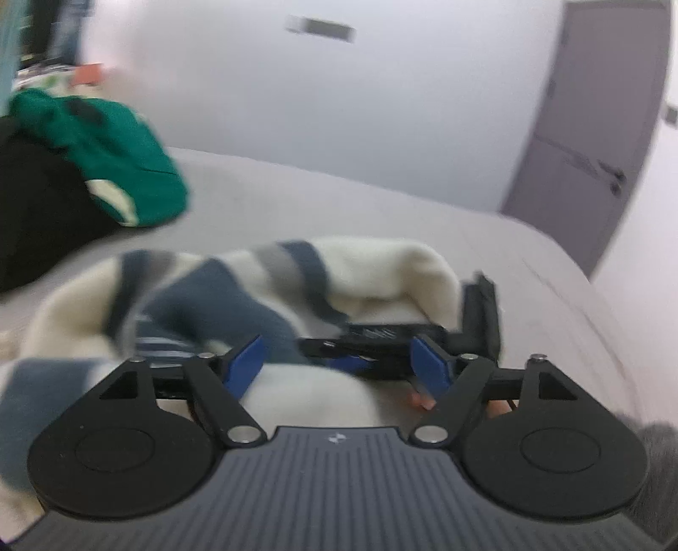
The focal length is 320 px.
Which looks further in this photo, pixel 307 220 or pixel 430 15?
pixel 430 15

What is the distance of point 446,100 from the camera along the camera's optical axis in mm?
1625

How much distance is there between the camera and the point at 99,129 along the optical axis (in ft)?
1.336

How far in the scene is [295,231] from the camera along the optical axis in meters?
0.652

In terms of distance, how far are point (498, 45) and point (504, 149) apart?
693 millimetres

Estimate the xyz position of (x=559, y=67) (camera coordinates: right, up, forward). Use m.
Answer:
(1.384, 1.267, 1.340)

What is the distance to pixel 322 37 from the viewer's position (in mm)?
1443

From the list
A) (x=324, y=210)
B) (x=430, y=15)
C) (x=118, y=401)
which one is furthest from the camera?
(x=430, y=15)

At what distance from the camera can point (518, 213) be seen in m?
1.795

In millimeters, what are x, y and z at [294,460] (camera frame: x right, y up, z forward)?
(-9, -37, 54)

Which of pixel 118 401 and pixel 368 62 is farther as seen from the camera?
pixel 368 62

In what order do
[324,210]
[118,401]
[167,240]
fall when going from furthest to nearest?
[324,210]
[167,240]
[118,401]

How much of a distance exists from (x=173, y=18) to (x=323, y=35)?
0.956 m

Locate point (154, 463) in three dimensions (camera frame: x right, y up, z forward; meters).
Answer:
(-0.036, -0.038, 0.046)

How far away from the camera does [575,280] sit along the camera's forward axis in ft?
2.736

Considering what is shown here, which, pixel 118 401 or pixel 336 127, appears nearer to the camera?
pixel 118 401

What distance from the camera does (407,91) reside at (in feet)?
5.287

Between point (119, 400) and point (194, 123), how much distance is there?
204.7 centimetres

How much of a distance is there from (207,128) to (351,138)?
88.3 cm

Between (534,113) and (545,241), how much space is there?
45.77 inches

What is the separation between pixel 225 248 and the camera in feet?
1.778

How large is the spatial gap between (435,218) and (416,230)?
15.4 cm

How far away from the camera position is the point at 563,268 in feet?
2.901
